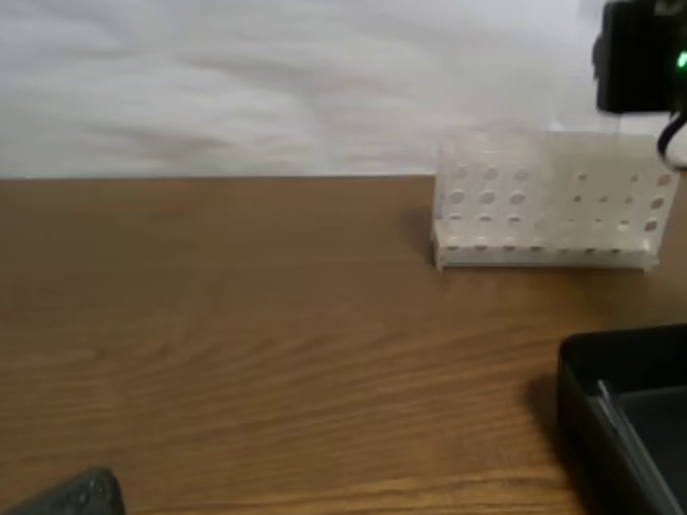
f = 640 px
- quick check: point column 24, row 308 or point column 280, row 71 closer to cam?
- point column 24, row 308
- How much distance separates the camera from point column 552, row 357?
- 15.5in
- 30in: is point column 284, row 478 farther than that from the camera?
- no
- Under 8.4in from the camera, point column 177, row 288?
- no
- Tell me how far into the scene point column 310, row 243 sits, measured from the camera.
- 20.5in
